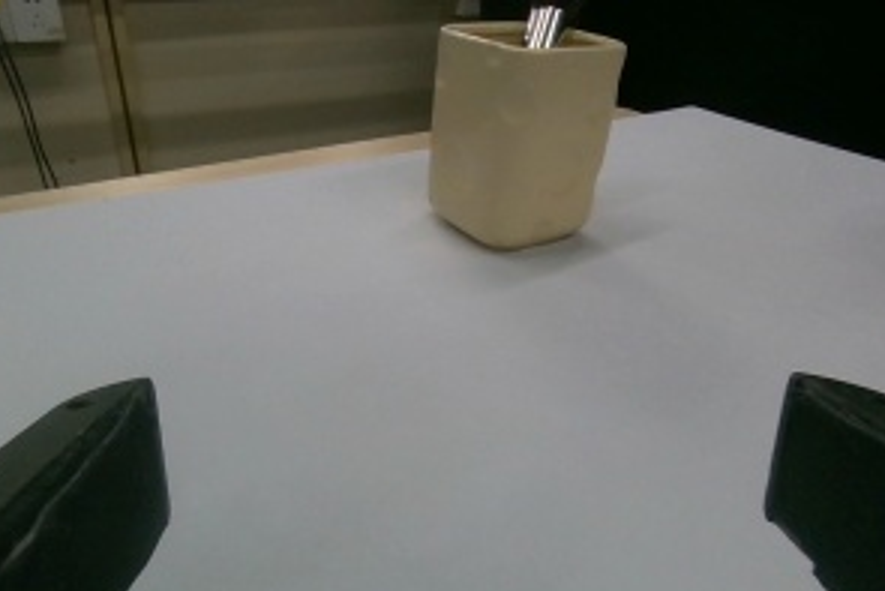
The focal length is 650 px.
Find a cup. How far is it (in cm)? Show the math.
Pixel: (523, 100)
Endpoints: (514, 246), (532, 49)
Apparent size = sqrt((532 - 514)**2 + (246 - 49)**2) = 198 px
Real size ~ 10.2 cm
Depth = focal length * real size / apparent size = 650 * 10.2 / 198 = 33.5 cm
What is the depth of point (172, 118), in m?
1.465
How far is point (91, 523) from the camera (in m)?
0.071
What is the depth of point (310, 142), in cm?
171.3
